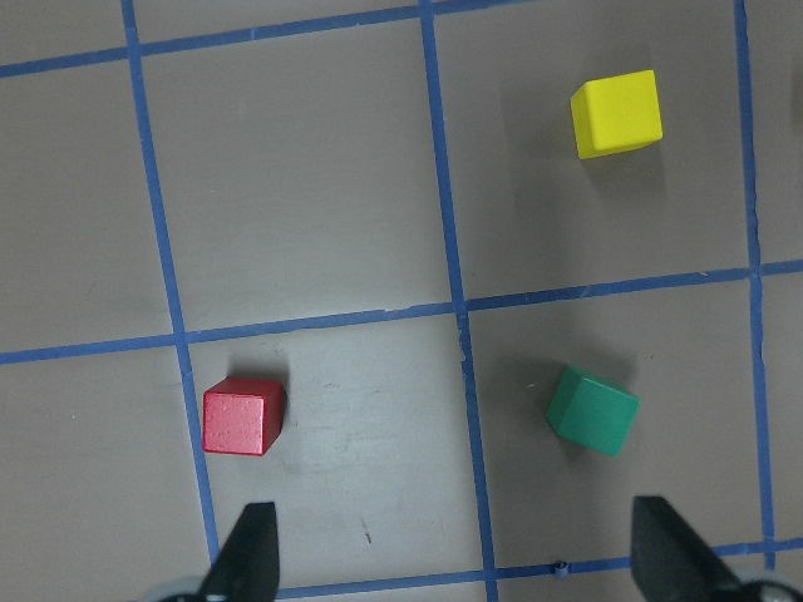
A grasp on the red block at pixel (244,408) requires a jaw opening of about 6 cm.
